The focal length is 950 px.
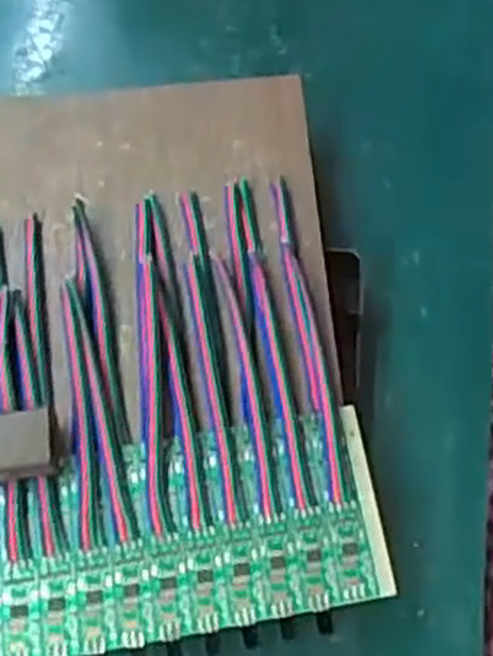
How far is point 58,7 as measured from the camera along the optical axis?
0.45 m

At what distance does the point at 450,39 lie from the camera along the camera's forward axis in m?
0.46

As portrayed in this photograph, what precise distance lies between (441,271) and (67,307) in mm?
156

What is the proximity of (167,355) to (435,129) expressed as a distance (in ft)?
0.59

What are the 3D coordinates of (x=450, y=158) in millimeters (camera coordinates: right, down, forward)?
(94, -78, 430)

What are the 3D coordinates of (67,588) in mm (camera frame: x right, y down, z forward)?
(-58, 84, 317)

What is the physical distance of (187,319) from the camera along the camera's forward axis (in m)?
0.35

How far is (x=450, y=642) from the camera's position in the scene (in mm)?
341

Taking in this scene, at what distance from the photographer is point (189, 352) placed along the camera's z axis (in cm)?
34.9

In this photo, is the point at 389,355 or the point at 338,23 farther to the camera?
the point at 338,23

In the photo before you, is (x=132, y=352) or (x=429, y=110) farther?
(x=429, y=110)

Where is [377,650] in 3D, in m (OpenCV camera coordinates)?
(0.046, 0.112, 0.339)

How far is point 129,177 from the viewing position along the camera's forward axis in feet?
1.24

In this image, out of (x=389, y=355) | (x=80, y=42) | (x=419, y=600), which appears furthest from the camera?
(x=80, y=42)

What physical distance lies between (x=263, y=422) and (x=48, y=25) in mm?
231

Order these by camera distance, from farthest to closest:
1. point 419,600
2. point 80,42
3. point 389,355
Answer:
point 80,42
point 389,355
point 419,600

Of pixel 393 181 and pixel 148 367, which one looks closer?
pixel 148 367

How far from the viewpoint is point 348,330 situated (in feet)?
1.19

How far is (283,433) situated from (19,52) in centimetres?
23.1

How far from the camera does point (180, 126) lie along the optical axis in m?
0.38

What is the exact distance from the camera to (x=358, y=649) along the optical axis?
339mm

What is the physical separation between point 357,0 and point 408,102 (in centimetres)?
6.3
